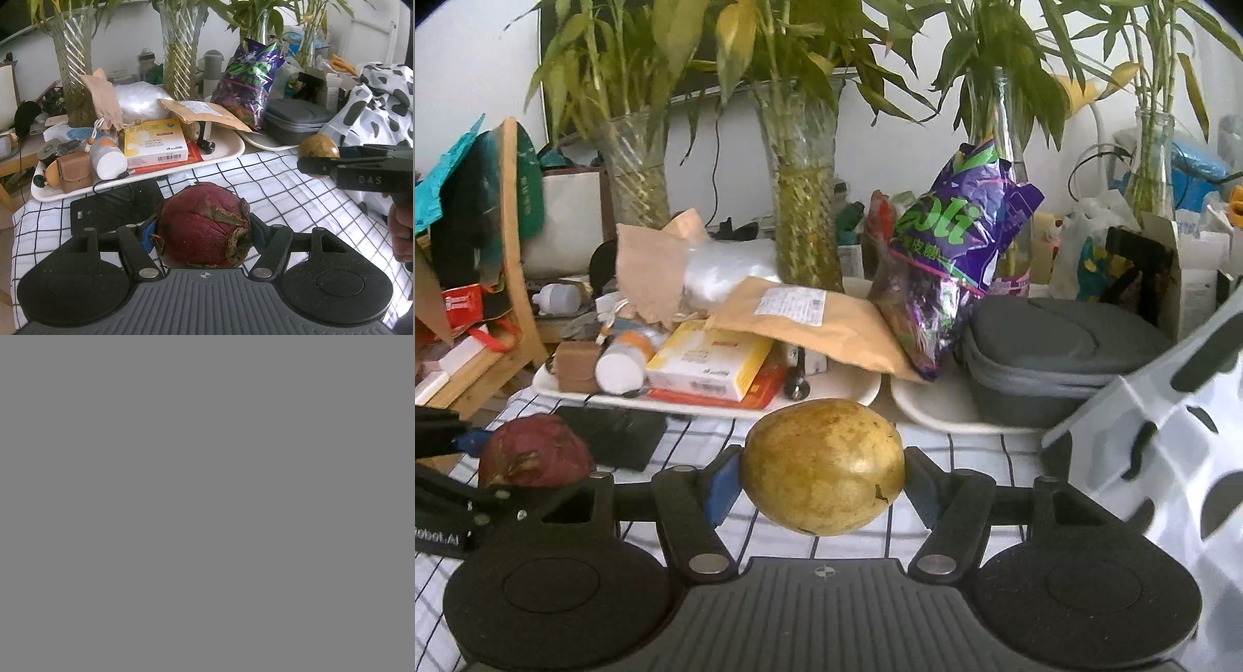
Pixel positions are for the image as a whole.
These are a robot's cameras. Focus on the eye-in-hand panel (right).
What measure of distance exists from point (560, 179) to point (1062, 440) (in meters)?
1.079

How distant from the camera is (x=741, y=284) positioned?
1.311ft

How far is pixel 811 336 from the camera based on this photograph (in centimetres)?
31.3

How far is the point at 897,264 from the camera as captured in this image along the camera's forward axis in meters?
0.357

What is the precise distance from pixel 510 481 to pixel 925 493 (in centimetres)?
17.9

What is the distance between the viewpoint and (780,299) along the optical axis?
35.8cm

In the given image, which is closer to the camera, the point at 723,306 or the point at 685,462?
the point at 685,462

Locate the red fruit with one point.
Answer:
(534, 450)

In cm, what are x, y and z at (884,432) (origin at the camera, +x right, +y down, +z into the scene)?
(2.0, 2.4, 12.6)

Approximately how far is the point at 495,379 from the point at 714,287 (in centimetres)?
60.8

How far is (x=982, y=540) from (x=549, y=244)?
1030 millimetres

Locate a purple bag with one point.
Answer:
[954,259]

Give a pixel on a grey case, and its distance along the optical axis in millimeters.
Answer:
[1052, 351], 258 millimeters

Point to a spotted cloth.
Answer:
(1165,440)

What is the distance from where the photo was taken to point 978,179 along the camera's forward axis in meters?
0.289

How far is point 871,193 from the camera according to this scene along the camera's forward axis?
83.1 centimetres

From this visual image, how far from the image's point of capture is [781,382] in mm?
378

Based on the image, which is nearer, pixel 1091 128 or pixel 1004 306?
pixel 1004 306

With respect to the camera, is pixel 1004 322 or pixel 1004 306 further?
pixel 1004 306

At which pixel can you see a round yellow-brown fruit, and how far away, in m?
(824, 466), 0.112 m

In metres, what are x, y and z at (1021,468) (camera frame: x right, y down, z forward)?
(0.152, 0.085, 0.267)

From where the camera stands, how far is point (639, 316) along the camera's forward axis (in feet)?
1.222
